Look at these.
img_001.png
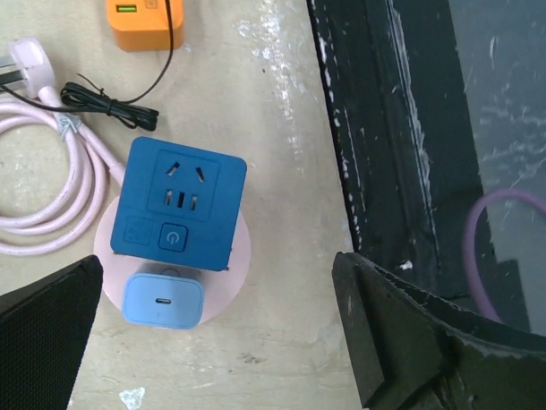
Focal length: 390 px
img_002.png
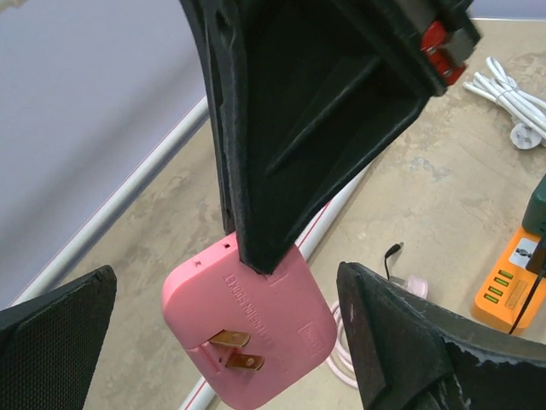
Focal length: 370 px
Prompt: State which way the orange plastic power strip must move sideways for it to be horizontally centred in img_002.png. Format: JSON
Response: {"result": "left"}

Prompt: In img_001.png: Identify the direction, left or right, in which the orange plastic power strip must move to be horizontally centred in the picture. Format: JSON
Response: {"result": "right"}

